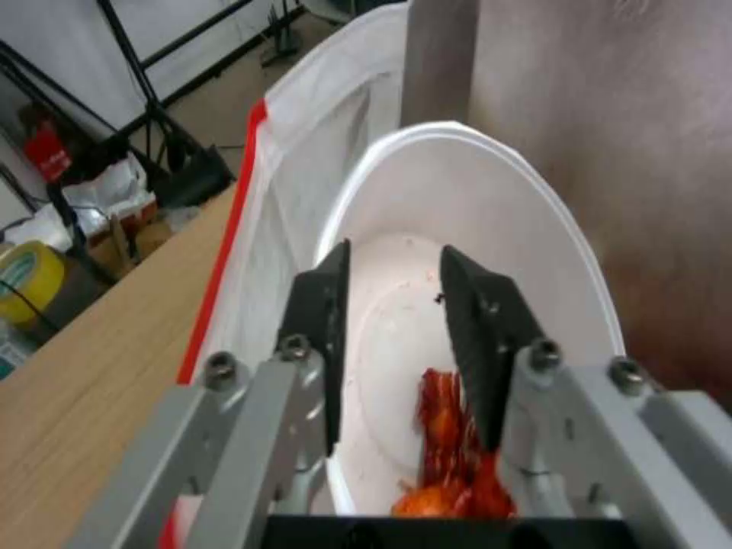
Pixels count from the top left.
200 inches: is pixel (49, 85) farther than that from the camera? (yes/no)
No
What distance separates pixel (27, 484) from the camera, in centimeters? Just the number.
42
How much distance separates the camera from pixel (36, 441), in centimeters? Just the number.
44
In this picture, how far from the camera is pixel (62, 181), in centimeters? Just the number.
195
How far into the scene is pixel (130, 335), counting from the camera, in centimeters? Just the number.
50
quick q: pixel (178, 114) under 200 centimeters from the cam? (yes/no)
No
